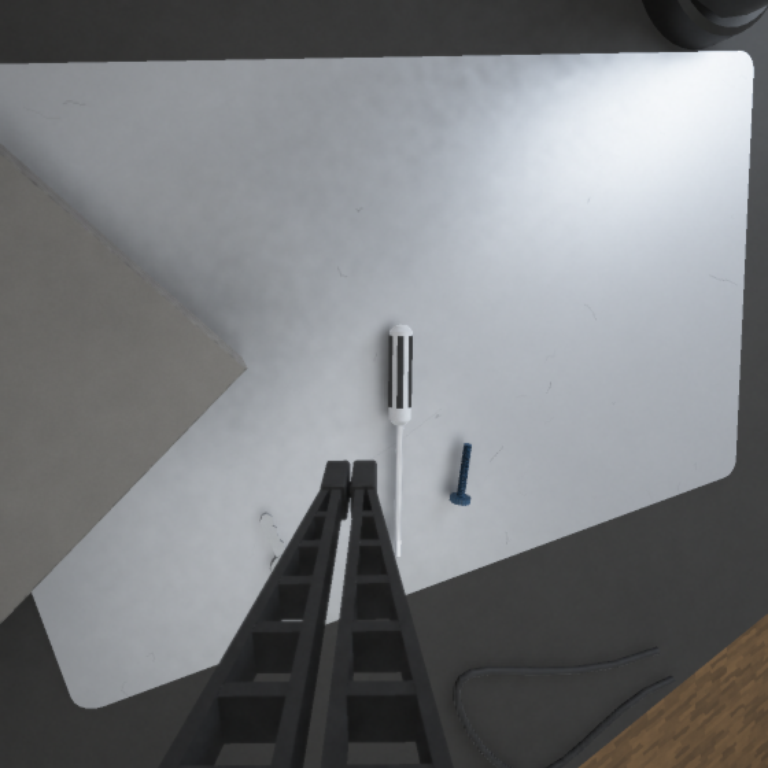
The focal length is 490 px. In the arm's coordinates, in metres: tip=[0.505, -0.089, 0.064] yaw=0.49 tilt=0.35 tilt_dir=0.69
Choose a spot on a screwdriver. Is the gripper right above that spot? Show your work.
Screwdriver: at (399, 410)
Where the gripper would land: (287, 391)
Error right in the image ≈ 0.054 m
Error up in the image ≈ -0.013 m
Image right, in the arm's axes = (cos(yaw), sin(yaw)) = (cos(0.49), sin(0.49)) = (0.882, 0.471)
Image up, in the arm's axes = (-sin(yaw), cos(yaw)) = (-0.471, 0.882)
Move = error right × image right + error up × image up = 0.054 × (0.882, 0.471) + (-0.013) × (-0.471, 0.882) = (0.054, 0.014) m
Target = tip + move = (0.505, -0.089) + (0.054, 0.014) = (0.559, -0.075) m
Distance to move = √(0.054² + 0.014²) = 0.056 m
Lined up (within 0.02 m)? 0.056 ≥ 0.02, so no
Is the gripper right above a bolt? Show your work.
Bolt: at (462, 479)
Where the gripper would land: (287, 391)
Error right in the image ≈ 0.094 m
Error up in the image ≈ -0.058 m
Image right, in the arm's axes = (cos(yaw), sin(yaw)) = (cos(0.49), sin(0.49)) = (0.882, 0.471)
Image up, in the arm's axes = (-sin(yaw), cos(yaw)) = (-0.471, 0.882)
Move = error right × image right + error up × image up = 0.094 × (0.882, 0.471) + (-0.058) × (-0.471, 0.882) = (0.110, -0.007) m
Target = tip + move = (0.505, -0.089) + (0.110, -0.007) = (0.615, -0.096) m
Distance to move = √(0.110² + (-0.007)²) = 0.110 m
Lined up (within 0.02 m)? 0.110 ≥ 0.02, so no
